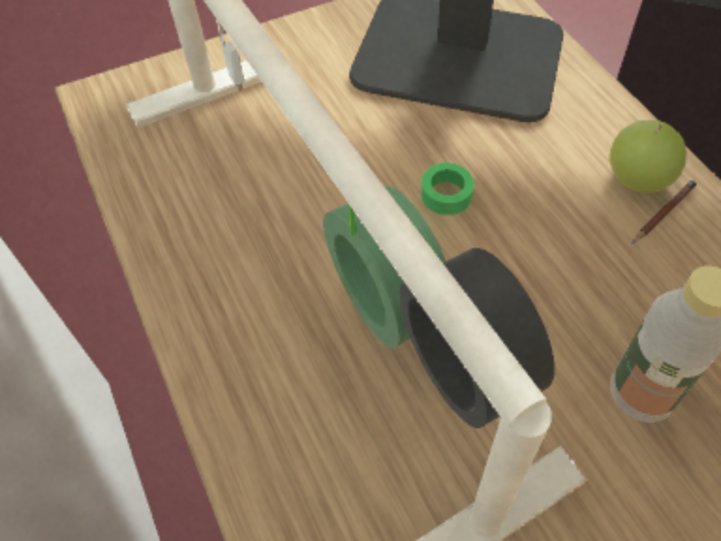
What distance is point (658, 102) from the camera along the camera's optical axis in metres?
1.215

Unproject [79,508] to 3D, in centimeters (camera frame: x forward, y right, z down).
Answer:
(77.3, -27.9, 23.7)

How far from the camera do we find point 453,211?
67.1 centimetres

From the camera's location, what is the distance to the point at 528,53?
0.782m

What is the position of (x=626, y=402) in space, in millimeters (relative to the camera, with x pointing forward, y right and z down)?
(554, 206, 102)

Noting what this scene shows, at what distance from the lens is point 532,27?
31.77 inches

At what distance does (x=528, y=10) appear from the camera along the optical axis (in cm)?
83.9

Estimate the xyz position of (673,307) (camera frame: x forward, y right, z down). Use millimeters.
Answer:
(464, 206, 24)

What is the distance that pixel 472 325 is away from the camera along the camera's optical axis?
1.205 feet

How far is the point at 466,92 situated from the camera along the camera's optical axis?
2.464 ft

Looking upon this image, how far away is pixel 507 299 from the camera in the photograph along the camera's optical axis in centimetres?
40.2

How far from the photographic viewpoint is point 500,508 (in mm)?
447
